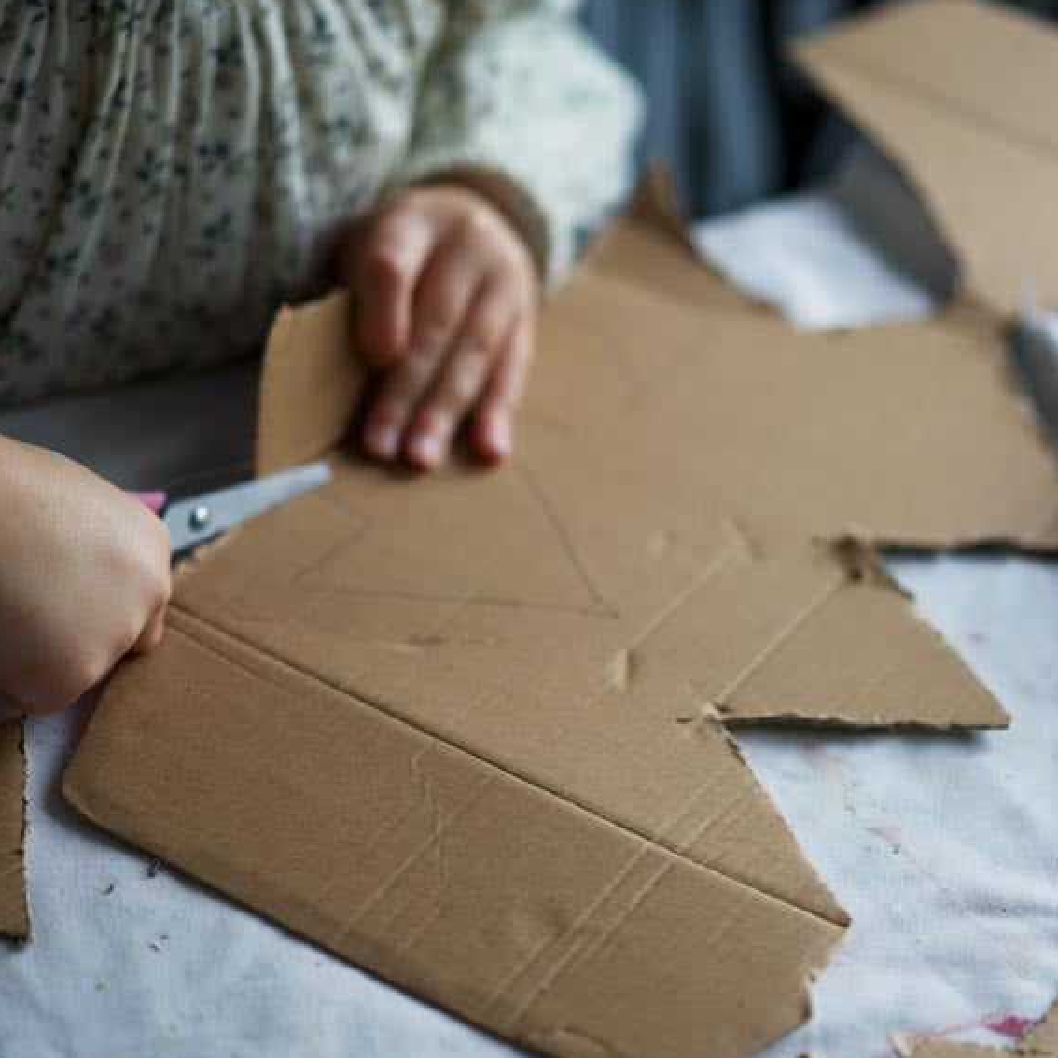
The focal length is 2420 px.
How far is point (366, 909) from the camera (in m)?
0.666
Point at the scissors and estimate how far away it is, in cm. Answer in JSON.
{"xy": [228, 504], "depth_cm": 77.6}
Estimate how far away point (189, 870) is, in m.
0.674
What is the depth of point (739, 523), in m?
0.803
